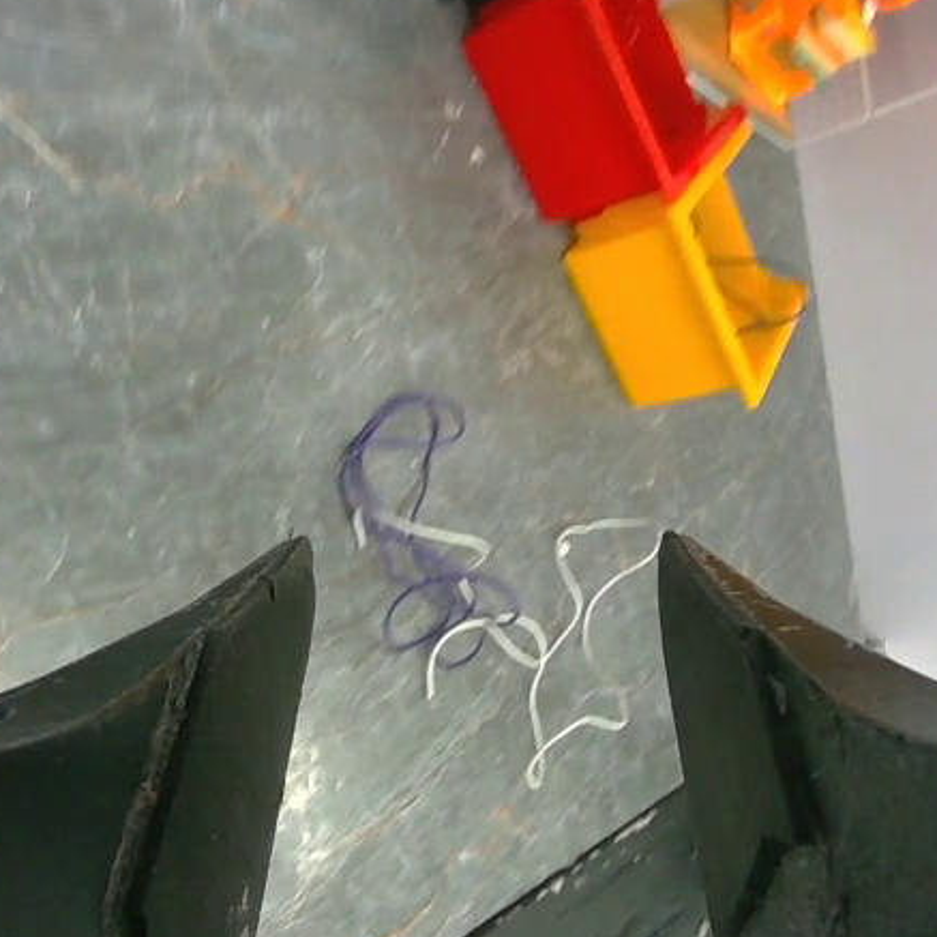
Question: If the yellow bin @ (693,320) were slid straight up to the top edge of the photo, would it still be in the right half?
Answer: yes

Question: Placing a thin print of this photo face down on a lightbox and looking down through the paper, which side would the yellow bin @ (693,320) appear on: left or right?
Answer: left

